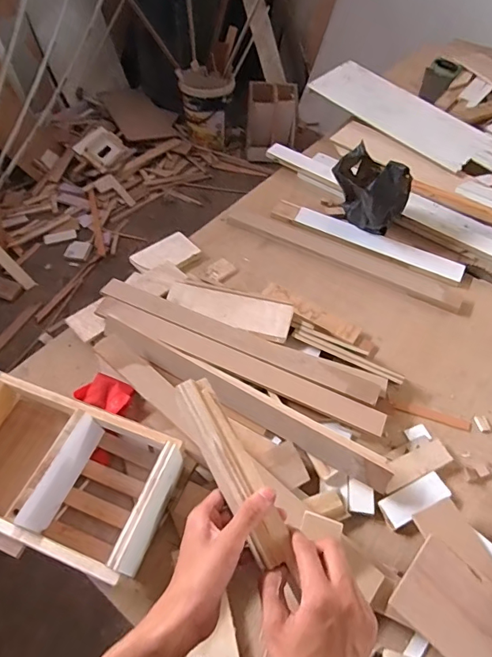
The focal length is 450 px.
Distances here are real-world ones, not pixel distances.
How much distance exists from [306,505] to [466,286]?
2.216ft

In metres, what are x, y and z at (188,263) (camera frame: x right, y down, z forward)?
(-0.139, -0.155, 1.072)

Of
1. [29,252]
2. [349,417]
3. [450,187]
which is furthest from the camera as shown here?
[29,252]

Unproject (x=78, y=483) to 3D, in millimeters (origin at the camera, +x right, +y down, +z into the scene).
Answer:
(-281, 258, 749)

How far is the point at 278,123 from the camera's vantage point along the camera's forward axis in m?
2.563

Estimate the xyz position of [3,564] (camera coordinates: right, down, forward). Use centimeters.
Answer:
(-70.5, 68.5, 130.0)

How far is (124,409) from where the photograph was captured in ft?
2.700

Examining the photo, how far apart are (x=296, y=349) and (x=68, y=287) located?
1407 mm

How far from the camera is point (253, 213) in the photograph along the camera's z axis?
3.918ft

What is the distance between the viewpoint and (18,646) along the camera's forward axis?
120.8 centimetres

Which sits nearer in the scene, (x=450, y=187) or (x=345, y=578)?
(x=345, y=578)

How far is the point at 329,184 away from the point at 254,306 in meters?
0.527

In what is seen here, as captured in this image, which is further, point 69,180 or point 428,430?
point 69,180

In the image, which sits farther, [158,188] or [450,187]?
[158,188]

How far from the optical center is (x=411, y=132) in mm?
1354

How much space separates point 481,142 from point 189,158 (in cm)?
169.7

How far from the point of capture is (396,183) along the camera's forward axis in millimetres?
1027

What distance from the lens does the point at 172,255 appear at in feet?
3.571

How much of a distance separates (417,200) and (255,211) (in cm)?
43.7

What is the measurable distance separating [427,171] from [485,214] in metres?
0.213

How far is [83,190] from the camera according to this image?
7.738 ft

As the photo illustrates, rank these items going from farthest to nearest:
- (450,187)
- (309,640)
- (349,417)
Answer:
(450,187)
(349,417)
(309,640)

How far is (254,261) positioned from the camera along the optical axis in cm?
109.3
